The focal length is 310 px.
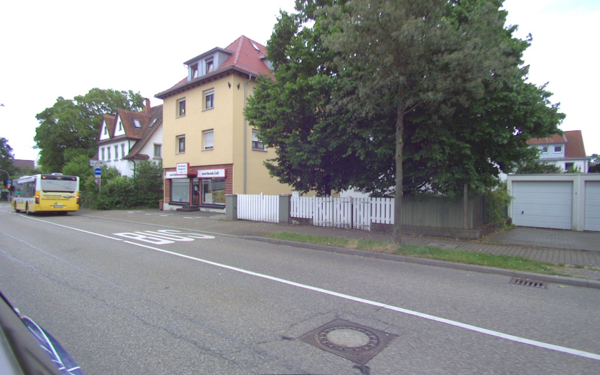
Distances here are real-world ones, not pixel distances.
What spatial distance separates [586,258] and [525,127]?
385 centimetres

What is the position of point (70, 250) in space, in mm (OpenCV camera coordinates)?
(-5935, 1634, 8226)

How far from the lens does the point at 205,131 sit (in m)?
22.3

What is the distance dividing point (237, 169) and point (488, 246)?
15556mm

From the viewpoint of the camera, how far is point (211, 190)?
27329mm

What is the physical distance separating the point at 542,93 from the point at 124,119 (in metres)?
33.8

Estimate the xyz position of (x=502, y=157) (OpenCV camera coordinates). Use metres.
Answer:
(6.02, -0.81, 9.07)

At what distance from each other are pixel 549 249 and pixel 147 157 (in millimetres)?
30767

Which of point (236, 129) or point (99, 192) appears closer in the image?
point (236, 129)

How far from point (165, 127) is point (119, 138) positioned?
9.34 meters

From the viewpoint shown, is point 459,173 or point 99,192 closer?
point 459,173

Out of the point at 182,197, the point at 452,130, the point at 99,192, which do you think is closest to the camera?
the point at 452,130

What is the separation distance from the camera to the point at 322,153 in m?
10.3

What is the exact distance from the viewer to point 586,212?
45.9ft

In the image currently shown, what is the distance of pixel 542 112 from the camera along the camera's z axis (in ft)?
28.3

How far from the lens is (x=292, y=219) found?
43.4 ft

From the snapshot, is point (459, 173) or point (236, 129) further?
point (236, 129)

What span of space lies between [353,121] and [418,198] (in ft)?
10.4

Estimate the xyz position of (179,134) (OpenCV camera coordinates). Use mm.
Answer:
(-9100, -3947, 24399)

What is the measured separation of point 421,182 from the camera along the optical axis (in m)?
9.93

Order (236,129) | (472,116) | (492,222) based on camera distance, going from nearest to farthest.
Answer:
1. (472,116)
2. (492,222)
3. (236,129)

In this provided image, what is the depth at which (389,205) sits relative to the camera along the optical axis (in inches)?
414

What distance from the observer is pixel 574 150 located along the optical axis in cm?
4236
